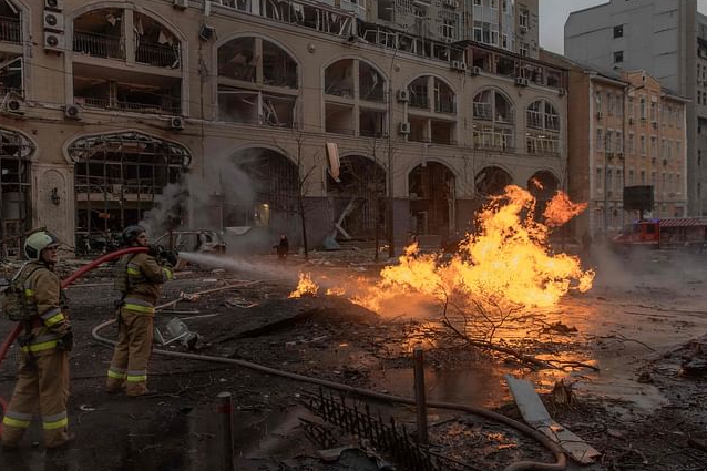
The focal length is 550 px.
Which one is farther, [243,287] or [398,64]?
[398,64]

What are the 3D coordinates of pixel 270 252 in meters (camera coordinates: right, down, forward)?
(-4.90, 0.98, 32.46)

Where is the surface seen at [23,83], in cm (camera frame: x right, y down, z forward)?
(-1535, -706, 2517)

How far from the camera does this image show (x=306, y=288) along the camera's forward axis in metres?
14.2

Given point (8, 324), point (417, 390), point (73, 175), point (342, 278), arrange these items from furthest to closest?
point (73, 175) > point (342, 278) > point (8, 324) > point (417, 390)

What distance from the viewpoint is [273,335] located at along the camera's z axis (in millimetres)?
10150

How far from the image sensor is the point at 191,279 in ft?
64.2

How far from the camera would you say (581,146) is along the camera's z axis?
54922 mm

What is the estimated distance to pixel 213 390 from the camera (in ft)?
23.1

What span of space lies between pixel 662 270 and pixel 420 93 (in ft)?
78.8

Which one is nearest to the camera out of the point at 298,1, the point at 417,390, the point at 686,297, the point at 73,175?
the point at 417,390

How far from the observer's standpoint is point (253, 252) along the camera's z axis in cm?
3150

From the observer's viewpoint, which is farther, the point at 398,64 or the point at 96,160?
the point at 398,64

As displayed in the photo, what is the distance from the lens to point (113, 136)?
27797 millimetres

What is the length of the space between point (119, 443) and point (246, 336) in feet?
14.6

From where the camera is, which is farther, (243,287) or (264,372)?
(243,287)

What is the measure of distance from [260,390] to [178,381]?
1.18 meters

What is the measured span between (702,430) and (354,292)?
423 inches

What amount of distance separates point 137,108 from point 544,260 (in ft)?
84.5

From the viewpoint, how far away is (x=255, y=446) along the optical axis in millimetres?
5398

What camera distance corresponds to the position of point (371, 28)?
40174mm

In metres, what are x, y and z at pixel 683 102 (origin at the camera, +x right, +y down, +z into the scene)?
(39.26, -15.87, 66.45)

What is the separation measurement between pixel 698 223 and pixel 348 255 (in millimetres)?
26649
